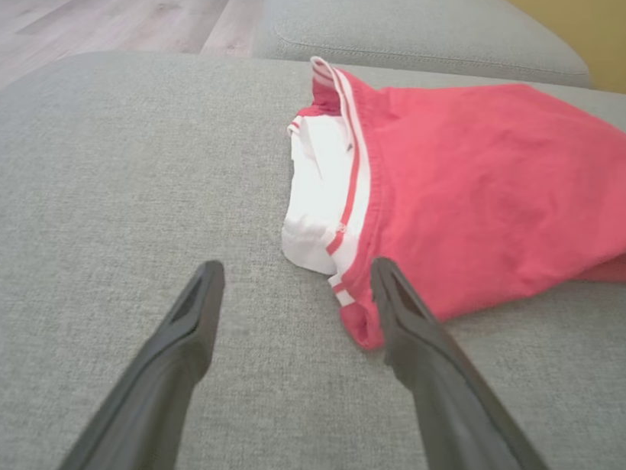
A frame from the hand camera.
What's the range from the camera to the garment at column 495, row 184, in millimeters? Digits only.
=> 188
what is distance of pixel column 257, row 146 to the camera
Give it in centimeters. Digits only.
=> 24.7
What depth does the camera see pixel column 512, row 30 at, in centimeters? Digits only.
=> 62.7
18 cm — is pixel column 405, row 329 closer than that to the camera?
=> Yes
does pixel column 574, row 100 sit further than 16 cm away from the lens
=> Yes
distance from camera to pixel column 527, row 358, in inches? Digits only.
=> 6.4
